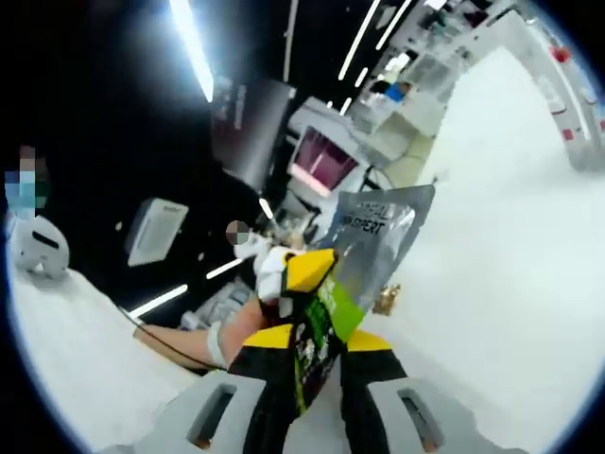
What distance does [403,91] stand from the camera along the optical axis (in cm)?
193.6

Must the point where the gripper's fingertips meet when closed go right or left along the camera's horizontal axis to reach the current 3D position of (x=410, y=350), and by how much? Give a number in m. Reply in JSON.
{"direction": "right", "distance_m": 0.120}

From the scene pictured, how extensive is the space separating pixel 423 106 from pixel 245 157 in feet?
7.580

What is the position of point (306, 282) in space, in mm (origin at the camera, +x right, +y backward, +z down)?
(-6, -151, 35)

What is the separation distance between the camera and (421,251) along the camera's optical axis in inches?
13.32

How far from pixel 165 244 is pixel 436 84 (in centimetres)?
370.4

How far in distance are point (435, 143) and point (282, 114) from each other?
492 mm

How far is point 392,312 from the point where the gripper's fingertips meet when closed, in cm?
23.5

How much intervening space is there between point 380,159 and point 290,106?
3.488 m

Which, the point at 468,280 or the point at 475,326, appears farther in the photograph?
the point at 468,280

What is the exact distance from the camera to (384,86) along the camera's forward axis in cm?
289.6

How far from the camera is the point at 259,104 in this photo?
20.17 inches

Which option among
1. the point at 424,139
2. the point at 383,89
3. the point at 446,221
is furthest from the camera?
the point at 383,89

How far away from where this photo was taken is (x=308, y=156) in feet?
2.352

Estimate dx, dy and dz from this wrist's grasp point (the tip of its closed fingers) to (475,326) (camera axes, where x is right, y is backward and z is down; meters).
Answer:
(0.166, -0.024, 0.045)

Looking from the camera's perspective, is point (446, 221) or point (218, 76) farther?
point (218, 76)

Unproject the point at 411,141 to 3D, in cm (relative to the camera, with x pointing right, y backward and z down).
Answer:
(164.6, -285.8, -161.4)

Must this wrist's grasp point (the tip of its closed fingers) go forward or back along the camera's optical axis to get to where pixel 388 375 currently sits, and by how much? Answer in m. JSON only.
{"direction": "back", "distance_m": 0.068}

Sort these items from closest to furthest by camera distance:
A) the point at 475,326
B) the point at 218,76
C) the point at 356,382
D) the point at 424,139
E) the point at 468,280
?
the point at 356,382 → the point at 475,326 → the point at 468,280 → the point at 218,76 → the point at 424,139

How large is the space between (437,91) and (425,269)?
1.880 meters

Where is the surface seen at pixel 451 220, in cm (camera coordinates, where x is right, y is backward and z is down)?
(24.1, -29.5, -2.7)

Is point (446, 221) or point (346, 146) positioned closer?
point (446, 221)

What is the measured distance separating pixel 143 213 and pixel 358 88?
482.4 centimetres

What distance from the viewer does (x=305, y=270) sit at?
0.151 m

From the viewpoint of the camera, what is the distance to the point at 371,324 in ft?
1.133

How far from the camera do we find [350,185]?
0.642 meters

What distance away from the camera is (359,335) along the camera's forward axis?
0.092 meters
